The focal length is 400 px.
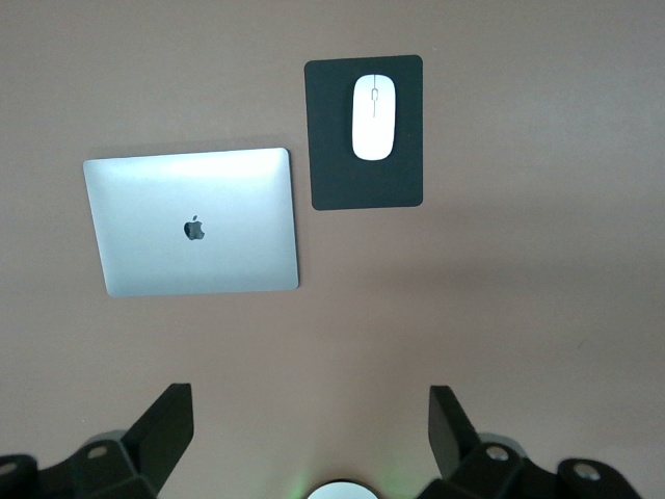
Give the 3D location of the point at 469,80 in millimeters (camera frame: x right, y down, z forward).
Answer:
(186, -242, 559)

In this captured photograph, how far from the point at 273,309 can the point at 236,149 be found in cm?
25.1

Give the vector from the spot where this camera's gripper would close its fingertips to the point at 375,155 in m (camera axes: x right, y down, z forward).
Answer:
(0.067, -0.203, 0.410)

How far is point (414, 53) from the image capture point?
0.553 m

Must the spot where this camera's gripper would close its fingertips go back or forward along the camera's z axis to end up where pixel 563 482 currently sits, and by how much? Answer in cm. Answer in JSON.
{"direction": "back", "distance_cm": 6.9}

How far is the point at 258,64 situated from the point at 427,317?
45.1 centimetres

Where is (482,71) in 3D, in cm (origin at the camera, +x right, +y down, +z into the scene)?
(20.4, -25.4, 55.6)

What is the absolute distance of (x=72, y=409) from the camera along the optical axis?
0.686 meters

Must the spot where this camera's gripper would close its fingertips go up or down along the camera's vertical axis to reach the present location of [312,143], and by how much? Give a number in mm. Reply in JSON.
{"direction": "up", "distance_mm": 221}

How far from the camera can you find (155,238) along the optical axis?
614 mm

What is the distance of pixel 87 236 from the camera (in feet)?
2.030

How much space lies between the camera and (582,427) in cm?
67.6

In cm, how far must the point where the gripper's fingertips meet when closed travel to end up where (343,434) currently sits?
57.9

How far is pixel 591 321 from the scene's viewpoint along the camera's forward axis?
2.081ft

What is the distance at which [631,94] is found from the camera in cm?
56.0

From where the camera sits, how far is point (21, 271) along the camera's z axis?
0.633 meters

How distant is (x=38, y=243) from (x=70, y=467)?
66.0 cm

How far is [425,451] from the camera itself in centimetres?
69.2

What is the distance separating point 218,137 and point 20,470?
1.782 ft

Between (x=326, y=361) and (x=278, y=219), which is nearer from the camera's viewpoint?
(x=278, y=219)

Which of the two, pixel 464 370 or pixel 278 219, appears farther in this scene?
pixel 464 370

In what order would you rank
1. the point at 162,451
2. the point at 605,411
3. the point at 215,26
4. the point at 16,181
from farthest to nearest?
the point at 605,411 > the point at 16,181 > the point at 215,26 > the point at 162,451

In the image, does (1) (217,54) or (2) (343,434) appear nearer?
(1) (217,54)

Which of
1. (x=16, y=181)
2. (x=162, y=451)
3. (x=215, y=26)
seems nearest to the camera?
(x=162, y=451)

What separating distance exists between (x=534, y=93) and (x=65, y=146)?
682mm

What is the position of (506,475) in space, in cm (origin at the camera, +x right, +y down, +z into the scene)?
(4.1, 5.3, 9.6)

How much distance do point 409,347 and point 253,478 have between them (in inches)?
14.54
